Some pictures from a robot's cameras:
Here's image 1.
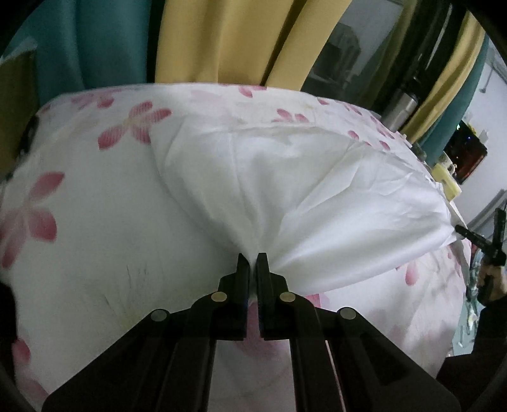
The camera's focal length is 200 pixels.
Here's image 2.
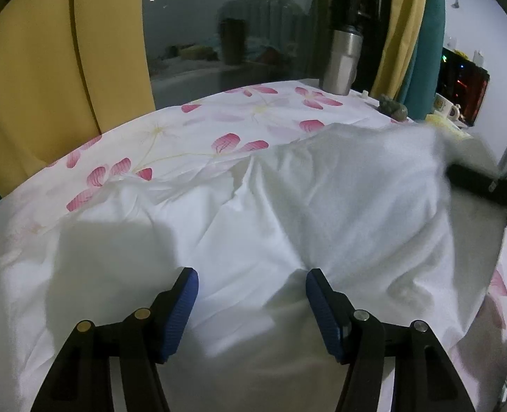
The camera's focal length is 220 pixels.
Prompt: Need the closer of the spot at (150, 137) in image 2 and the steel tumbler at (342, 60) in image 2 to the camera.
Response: spot at (150, 137) in image 2

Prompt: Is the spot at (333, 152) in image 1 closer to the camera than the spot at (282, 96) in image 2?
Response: Yes.

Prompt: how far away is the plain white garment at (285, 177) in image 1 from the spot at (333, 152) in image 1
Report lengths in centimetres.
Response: 11.1

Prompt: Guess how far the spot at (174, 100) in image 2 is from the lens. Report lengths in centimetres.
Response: 45.8

